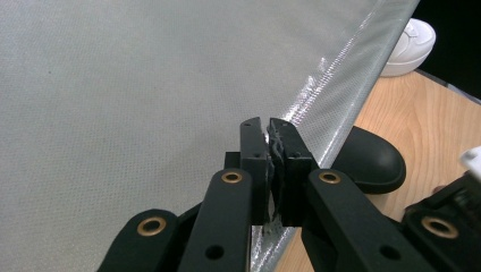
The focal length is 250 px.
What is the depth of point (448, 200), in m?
0.203
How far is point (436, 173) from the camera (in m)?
0.352
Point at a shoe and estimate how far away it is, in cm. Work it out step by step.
Position in the image: (413, 48)
Edge pixels: (398, 75), (426, 23)
Span in the image = √((426 - 398)² + (75 - 23)²) = 59 px
True span ≈ 10.5 cm
Depth = focal length · true span / span in the image = 250 · 10.5 / 59 = 44.5 cm
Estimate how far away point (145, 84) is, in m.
0.161
